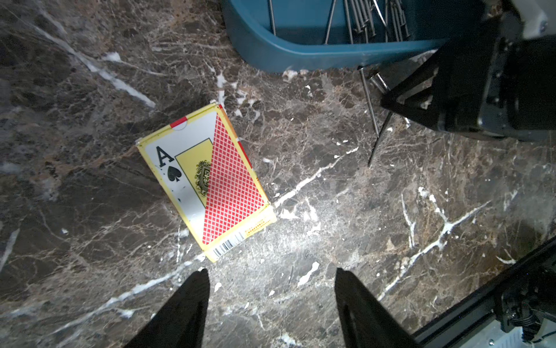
Q1. Is it an upward or downward move in the gripper's image to point at the playing-card box seen at x=194, y=154? Reply in plain English.
A1. From the wrist cam's viewpoint, getting the tool on the playing-card box seen at x=194, y=154 means going up.

Q2. I need to center on the playing-card box seen at x=194, y=154. Shift left or right? Reply in plain English.
A2. The side of the gripper that the playing-card box seen at x=194, y=154 is on is the left.

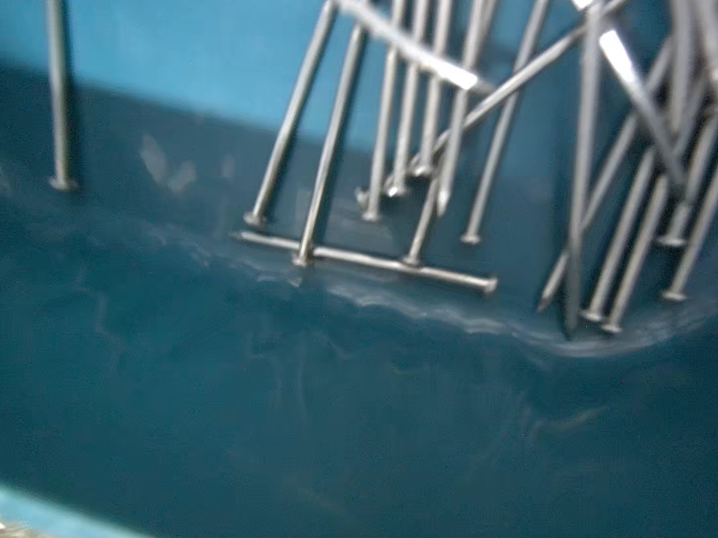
Q3. Is it an upward or downward move in the gripper's image to point at the nail seen at x=328, y=13? Reply in plain English.
A3. From the wrist cam's viewpoint, getting the tool on the nail seen at x=328, y=13 means going up.

Q4. I need to center on the nail seen at x=328, y=13. Shift left or right? Reply in plain English.
A4. The side of the gripper that the nail seen at x=328, y=13 is on is the left.

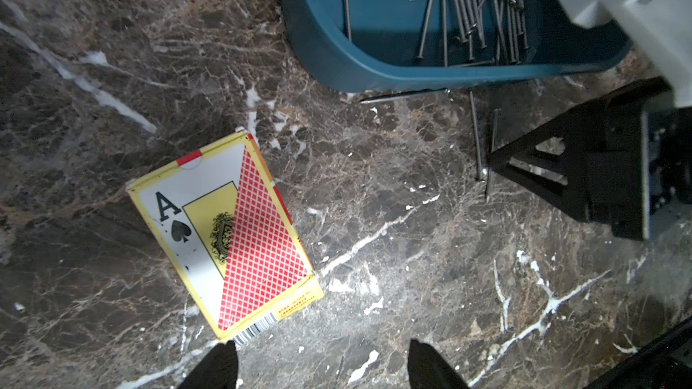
Q5. Is it an upward or downward move in the gripper's image to point at the playing-card box seen at x=209, y=203? Reply in plain English.
A5. From the wrist cam's viewpoint, getting the tool on the playing-card box seen at x=209, y=203 means going up.

Q6. I need to center on the playing-card box seen at x=209, y=203. Shift left or right? Reply in plain English.
A6. The side of the gripper that the playing-card box seen at x=209, y=203 is on is the left.

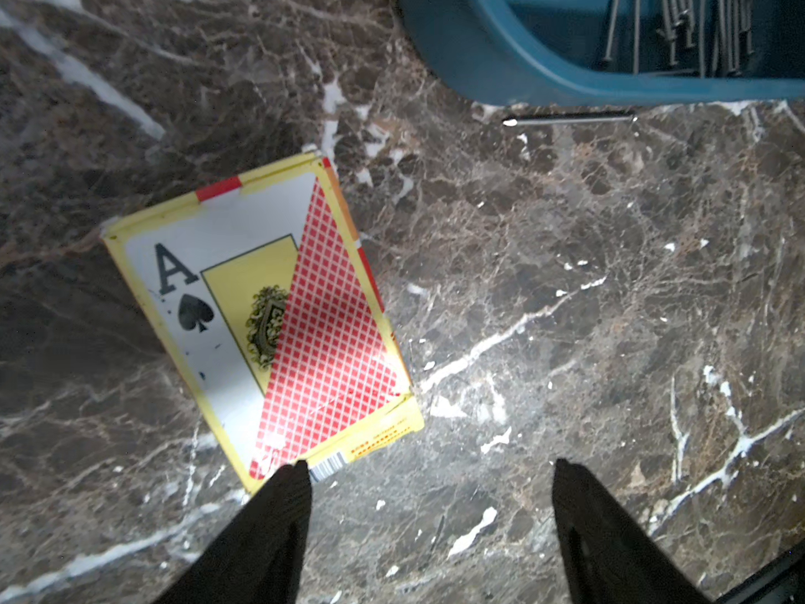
Q7. Is it an upward or downward move in the gripper's image to point at the playing-card box seen at x=241, y=261? Reply in plain English.
A7. From the wrist cam's viewpoint, getting the tool on the playing-card box seen at x=241, y=261 means going up.

Q8. I need to center on the playing-card box seen at x=241, y=261. Shift left or right? Reply in plain English.
A8. The side of the gripper that the playing-card box seen at x=241, y=261 is on is the left.

